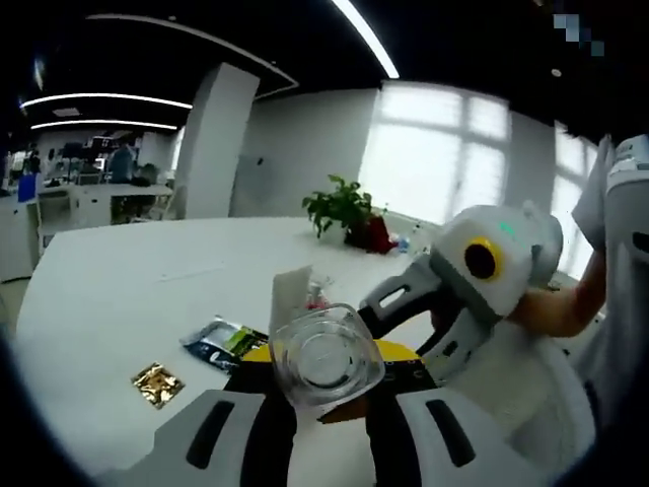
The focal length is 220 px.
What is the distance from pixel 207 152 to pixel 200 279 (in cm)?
256.9

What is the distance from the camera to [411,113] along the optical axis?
2145 mm

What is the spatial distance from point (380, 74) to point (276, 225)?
2620 millimetres

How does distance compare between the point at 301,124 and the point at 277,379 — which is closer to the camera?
the point at 277,379

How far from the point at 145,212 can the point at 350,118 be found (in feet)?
10.080

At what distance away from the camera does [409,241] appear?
4.620ft

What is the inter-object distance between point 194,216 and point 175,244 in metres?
2.251

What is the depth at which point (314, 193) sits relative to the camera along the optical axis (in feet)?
3.771

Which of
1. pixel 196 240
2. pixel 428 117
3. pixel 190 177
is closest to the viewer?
pixel 196 240

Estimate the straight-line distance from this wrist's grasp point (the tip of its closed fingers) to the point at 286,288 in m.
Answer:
0.088

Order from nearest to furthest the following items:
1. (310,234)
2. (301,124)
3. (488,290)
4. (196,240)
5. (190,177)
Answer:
(488,290), (196,240), (310,234), (190,177), (301,124)

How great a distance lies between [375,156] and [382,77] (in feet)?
4.004

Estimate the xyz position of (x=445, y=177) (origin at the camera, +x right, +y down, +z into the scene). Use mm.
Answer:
(1314, -747, 2086)

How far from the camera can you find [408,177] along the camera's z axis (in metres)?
2.292

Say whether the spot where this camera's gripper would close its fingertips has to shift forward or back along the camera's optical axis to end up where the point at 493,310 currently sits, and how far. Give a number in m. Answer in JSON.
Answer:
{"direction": "back", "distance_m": 0.020}

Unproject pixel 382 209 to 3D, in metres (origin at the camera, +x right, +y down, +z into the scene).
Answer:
(0.614, -0.387, 2.385)

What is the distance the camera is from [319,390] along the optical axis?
7.3 centimetres

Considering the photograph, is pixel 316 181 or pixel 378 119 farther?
pixel 316 181

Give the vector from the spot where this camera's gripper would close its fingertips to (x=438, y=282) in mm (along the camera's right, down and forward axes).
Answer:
(84, -21, 20)

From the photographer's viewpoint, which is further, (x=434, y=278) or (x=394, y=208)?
(x=394, y=208)

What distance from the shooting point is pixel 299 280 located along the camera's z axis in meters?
0.220

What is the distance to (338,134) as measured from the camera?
2601 millimetres

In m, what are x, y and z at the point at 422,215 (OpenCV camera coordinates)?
(1.061, -0.316, 2.271)

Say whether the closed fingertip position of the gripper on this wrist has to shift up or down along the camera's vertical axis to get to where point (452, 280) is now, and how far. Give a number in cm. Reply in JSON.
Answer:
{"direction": "up", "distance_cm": 2.4}

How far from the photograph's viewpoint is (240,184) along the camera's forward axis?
11.396 feet

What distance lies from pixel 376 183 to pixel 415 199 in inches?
19.85

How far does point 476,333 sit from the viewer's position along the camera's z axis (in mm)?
114
